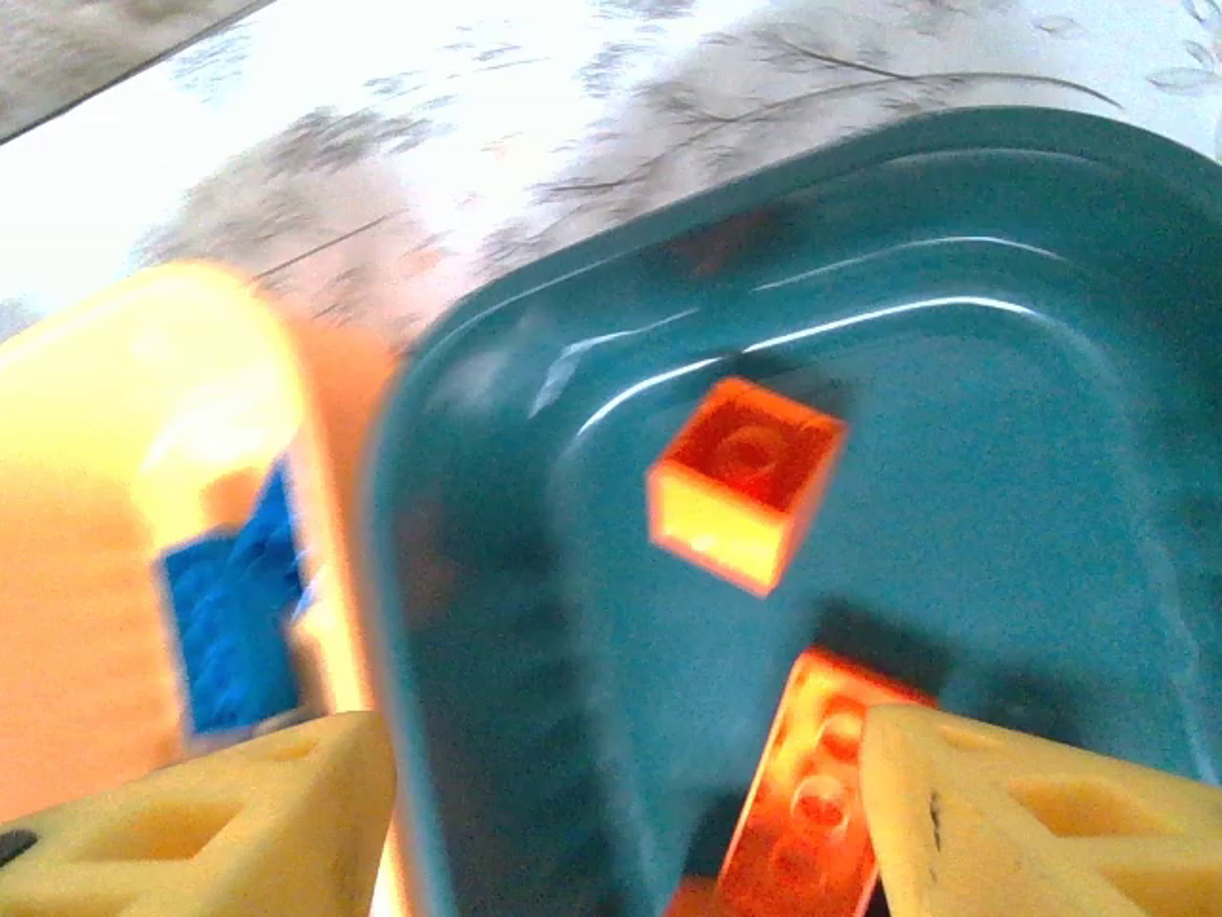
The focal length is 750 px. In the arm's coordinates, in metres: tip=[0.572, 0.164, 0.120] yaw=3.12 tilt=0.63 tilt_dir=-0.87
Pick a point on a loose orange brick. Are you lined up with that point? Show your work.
Loose orange brick: pixel (745, 478)
Where the gripper would land, going straight down: (796, 610)
Gap right in the image ~ -0.005 m
Gap up in the image ~ 0.033 m
Image right, in the arm's axes = (cos(yaw), sin(yaw)) = (cos(3.12), sin(3.12)) = (-1.000, 0.022)
Image up, in the arm's axes = (-sin(yaw), cos(yaw)) = (-0.022, -1.000)
Move = gap right * image right + gap up * image up = -0.005 * (-1.000, 0.022) + 0.033 * (-0.022, -1.000) = (0.004, -0.033) m
Target = tip + move = (0.572, 0.164) + (0.004, -0.033) = (0.576, 0.131) m
Distance to move = sqrt(0.004**2 + (-0.033)**2) = 0.033 m
Lined up (within 0.02 m)? 0.033 >= 0.02, so no
